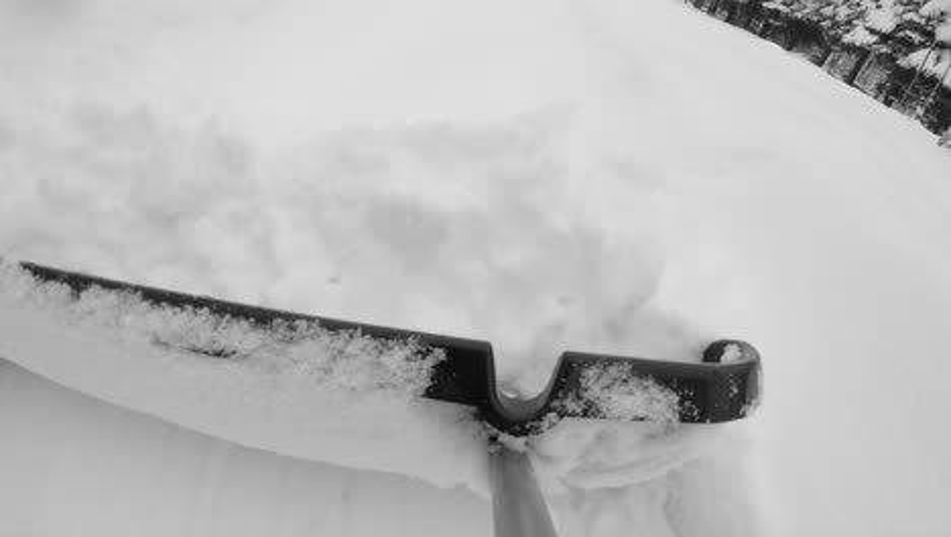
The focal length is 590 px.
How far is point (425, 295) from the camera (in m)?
0.48
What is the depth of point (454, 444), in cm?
44.5
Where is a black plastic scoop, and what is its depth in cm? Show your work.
Pixel: (478, 367)
Endpoints: (21, 263), (752, 403)
Span in pixels = sqrt((752 - 21)^2 + (403 - 263)^2) = 744 px
Physical span: about 50.0 cm
Distance = focal length * physical span / span in pixels = 590 * 50.0 / 744 = 39.7 cm
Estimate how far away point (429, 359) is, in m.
0.39
